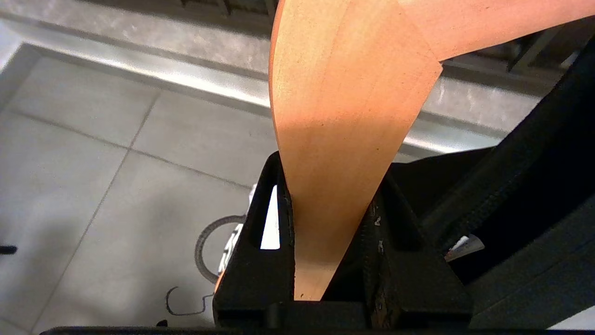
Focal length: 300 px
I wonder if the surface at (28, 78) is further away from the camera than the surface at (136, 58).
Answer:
yes
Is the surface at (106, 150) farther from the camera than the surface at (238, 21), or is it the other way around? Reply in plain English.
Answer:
the surface at (106, 150)
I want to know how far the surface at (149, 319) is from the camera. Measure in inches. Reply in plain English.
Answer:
The surface at (149, 319) sits about 32.6 inches away.
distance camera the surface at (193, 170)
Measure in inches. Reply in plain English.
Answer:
Roughly 37.5 inches from the viewpoint.
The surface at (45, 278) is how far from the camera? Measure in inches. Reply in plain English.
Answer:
I'd estimate 35.6 inches.
